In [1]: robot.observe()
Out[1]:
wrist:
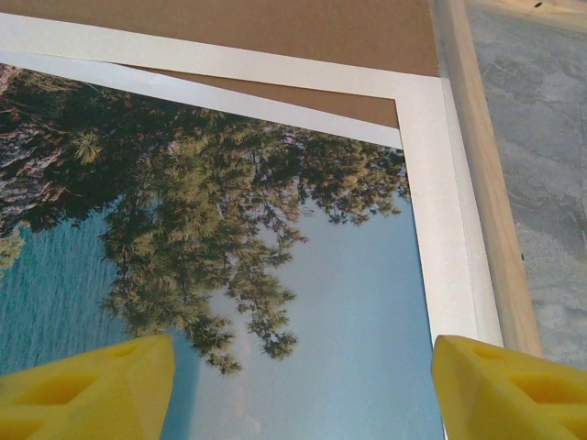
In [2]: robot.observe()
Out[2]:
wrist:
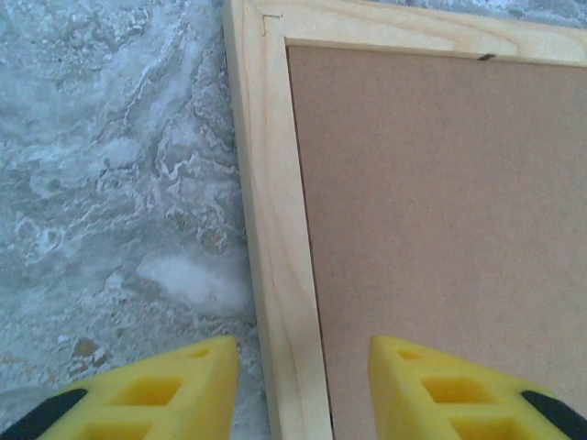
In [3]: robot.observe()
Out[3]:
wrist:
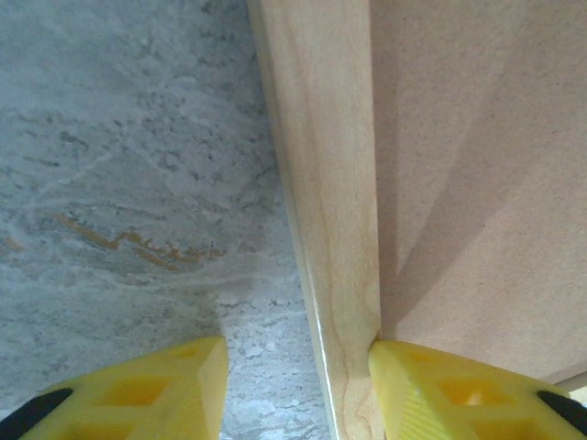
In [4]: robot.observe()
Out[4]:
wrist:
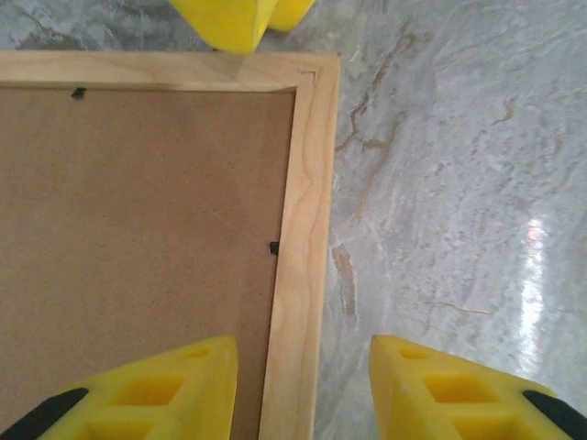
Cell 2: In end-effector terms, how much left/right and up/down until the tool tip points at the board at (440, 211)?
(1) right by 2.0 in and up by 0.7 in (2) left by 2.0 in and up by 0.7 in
(1) right by 2.0 in and up by 0.7 in
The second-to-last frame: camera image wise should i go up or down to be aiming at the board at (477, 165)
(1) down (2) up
(2) up
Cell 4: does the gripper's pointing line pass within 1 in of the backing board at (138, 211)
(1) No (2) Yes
(1) No
